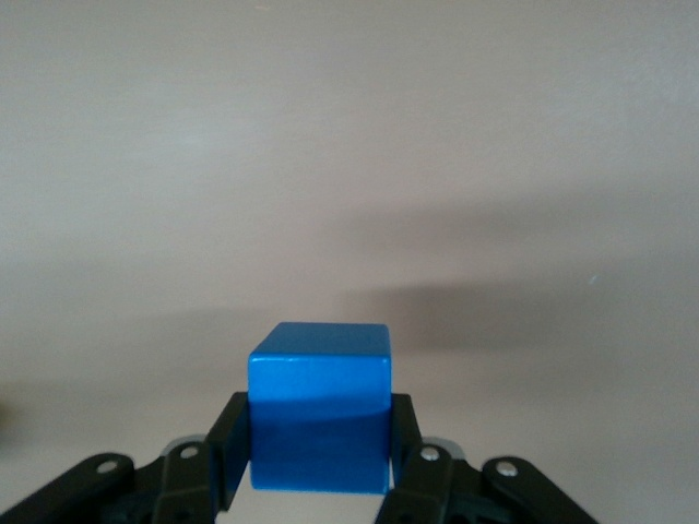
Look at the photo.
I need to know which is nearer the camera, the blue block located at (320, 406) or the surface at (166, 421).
the blue block located at (320, 406)

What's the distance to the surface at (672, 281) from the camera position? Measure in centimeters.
30.1 cm

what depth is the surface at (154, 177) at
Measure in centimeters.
29.2 cm

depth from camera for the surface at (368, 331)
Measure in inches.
6.9 in

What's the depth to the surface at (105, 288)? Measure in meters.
0.309 m

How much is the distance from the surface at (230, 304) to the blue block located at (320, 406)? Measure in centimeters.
18.5 cm

